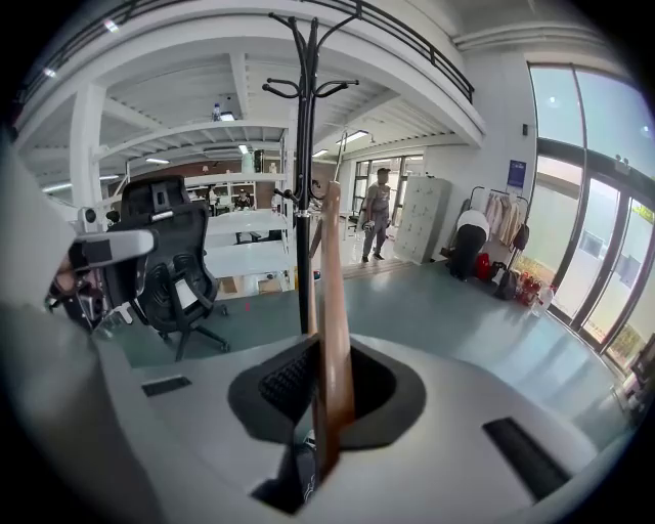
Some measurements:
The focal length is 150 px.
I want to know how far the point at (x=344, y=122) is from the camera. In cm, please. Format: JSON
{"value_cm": 265}
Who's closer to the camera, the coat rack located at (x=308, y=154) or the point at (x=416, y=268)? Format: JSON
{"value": "coat rack located at (x=308, y=154)"}
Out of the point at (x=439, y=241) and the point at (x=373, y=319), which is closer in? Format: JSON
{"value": "point at (x=373, y=319)"}
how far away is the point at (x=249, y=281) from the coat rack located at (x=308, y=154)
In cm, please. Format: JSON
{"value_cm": 180}
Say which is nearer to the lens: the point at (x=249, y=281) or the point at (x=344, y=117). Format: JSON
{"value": "point at (x=249, y=281)"}
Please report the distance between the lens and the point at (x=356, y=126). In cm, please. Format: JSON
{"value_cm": 273}
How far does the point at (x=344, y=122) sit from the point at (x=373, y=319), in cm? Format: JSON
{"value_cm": 373}
